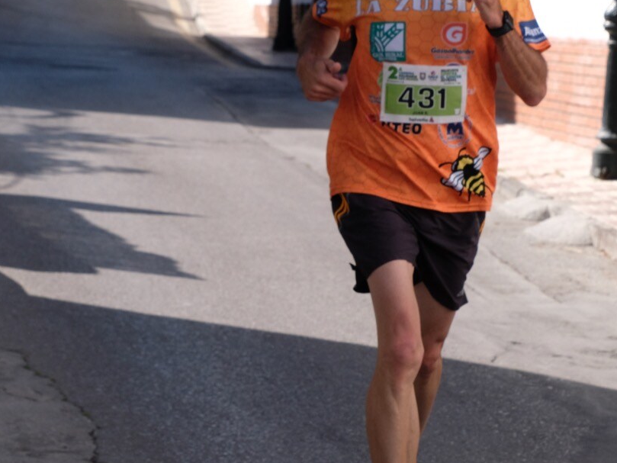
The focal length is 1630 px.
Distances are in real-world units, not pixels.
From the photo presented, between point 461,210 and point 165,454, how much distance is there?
1.79 metres

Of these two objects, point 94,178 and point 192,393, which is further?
point 94,178

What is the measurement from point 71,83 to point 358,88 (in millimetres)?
15431

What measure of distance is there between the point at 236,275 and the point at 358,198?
4.75 m

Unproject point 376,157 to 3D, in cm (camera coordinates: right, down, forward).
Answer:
(19, -21, 457)

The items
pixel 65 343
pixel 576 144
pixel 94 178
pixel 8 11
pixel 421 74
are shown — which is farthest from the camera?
pixel 8 11

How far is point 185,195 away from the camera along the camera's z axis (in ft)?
39.4

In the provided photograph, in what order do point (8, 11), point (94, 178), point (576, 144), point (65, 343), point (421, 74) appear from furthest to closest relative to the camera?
point (8, 11)
point (576, 144)
point (94, 178)
point (65, 343)
point (421, 74)

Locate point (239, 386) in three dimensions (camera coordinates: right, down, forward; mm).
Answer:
(-289, 645, 6829)

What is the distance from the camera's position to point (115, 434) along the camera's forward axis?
240 inches

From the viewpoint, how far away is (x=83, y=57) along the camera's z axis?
23.2m

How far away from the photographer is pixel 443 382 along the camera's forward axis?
706 centimetres

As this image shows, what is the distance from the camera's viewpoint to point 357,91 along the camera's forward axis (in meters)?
4.63

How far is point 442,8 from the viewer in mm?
4495

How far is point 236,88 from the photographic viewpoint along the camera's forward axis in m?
20.6

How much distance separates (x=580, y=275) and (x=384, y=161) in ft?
18.0

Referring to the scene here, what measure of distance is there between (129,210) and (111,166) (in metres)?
2.03

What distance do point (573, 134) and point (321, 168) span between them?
9.73 feet

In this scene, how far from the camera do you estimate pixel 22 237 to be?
10.1m

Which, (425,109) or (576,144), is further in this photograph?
(576,144)

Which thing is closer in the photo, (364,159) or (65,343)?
(364,159)

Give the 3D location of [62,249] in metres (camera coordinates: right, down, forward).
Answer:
(-1.46, 0.11, 9.75)

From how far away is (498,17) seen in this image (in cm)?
440
